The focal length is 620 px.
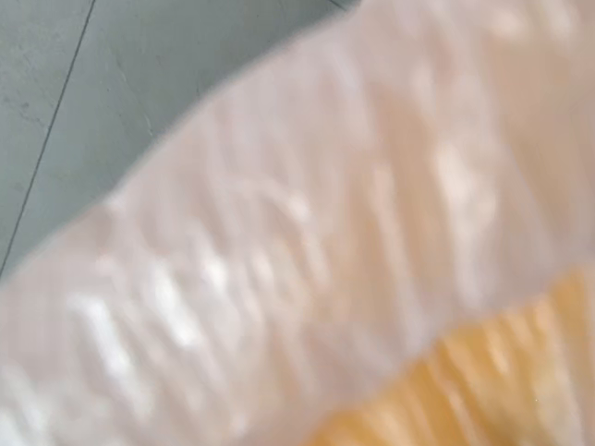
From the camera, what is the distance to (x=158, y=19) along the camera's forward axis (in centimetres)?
51.1

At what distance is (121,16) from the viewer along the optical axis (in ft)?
1.63

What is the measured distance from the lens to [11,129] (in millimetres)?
476

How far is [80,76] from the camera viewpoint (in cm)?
49.1

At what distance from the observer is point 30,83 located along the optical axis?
476 millimetres

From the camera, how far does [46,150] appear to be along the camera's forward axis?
1.614 feet

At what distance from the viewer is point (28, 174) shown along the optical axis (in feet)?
1.61
